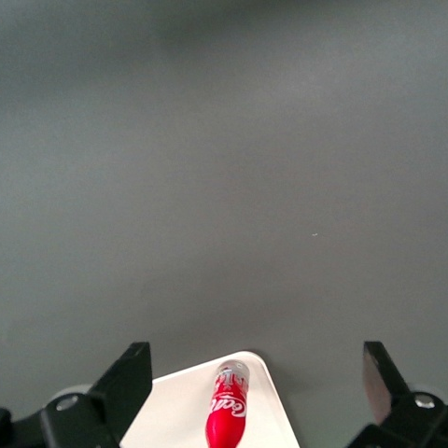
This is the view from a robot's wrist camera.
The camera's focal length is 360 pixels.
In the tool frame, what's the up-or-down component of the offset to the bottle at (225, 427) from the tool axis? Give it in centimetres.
down: 22.6 cm

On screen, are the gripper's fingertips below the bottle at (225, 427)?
no

